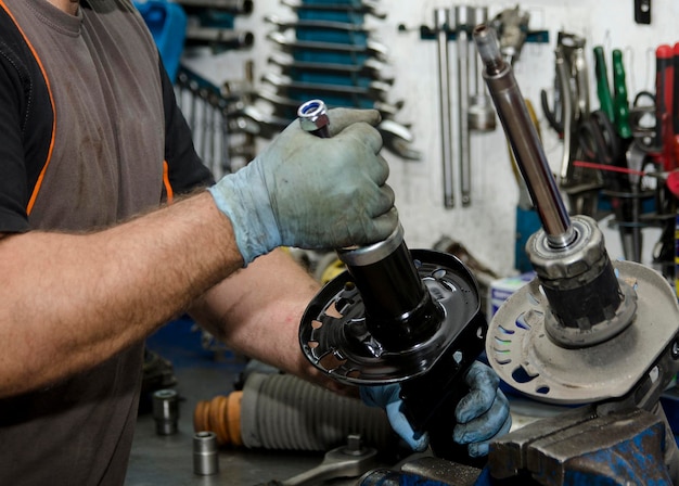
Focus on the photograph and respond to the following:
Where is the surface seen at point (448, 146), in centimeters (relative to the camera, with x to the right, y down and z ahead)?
(29, -26, 251)

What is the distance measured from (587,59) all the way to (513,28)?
0.19 m

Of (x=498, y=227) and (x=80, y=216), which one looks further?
(x=498, y=227)

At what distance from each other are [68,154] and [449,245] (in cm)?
143

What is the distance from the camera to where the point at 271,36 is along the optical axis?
107 inches

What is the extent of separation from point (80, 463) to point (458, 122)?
1.55 metres

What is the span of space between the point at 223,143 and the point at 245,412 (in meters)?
1.34

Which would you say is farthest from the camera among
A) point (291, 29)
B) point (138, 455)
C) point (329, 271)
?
point (291, 29)

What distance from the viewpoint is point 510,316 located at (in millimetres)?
1005

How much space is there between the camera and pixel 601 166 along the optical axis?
204 centimetres

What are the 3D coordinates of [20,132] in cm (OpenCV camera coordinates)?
(-34, -12, 100)

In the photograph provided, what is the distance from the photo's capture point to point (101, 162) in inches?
46.2

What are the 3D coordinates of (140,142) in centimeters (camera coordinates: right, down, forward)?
(-27, -13, 127)

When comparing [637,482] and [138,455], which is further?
[138,455]

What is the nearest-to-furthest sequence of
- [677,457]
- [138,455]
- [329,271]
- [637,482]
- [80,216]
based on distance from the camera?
[637,482] < [677,457] < [80,216] < [138,455] < [329,271]

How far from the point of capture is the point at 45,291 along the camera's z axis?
2.96 feet

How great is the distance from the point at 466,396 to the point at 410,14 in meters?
1.69

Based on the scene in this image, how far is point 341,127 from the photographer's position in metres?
1.01

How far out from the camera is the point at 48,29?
116 cm

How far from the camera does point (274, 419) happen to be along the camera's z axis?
172cm

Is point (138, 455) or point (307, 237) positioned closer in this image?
point (307, 237)

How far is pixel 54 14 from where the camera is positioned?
117 cm

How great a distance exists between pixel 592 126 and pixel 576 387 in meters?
1.31
